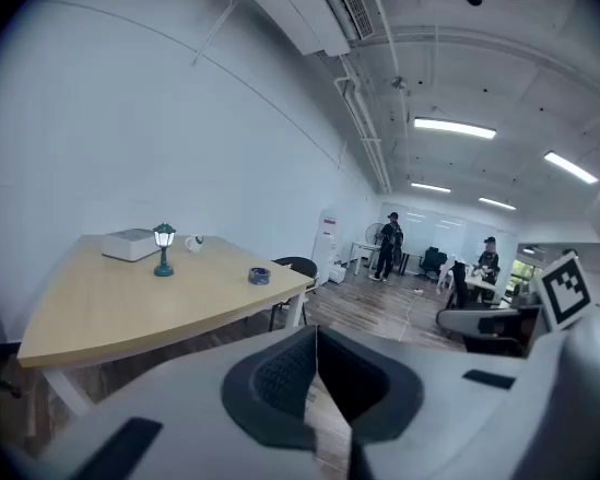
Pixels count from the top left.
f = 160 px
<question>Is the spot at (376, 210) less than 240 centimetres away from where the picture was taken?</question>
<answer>no</answer>
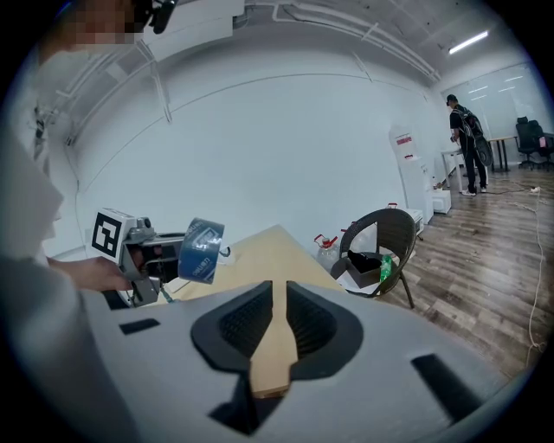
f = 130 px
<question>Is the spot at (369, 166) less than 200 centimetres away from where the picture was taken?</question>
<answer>yes</answer>
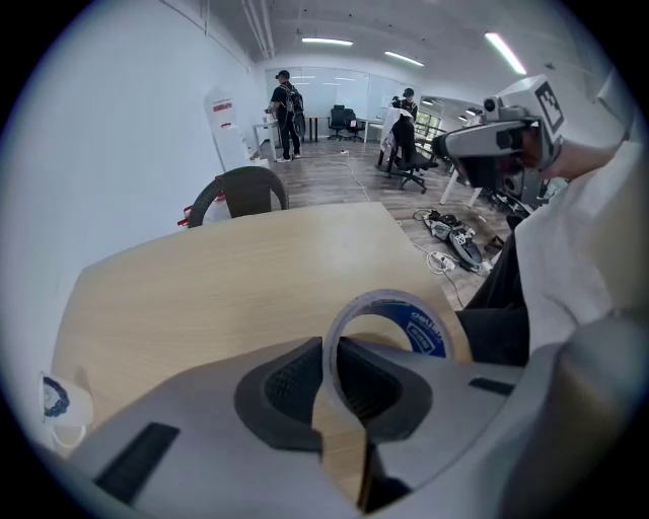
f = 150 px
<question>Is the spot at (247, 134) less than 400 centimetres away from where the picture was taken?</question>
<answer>yes</answer>
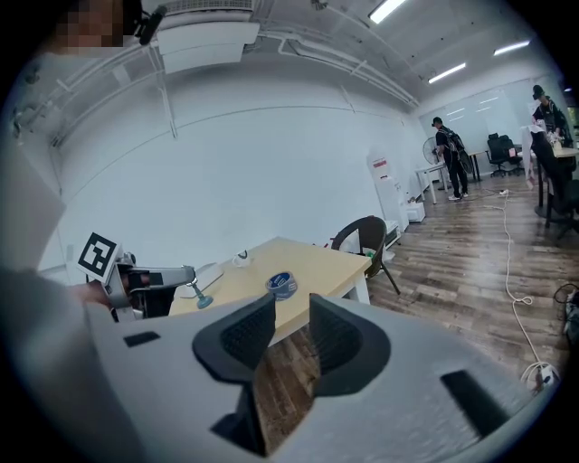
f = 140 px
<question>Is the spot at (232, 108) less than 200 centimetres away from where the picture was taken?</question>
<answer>yes</answer>
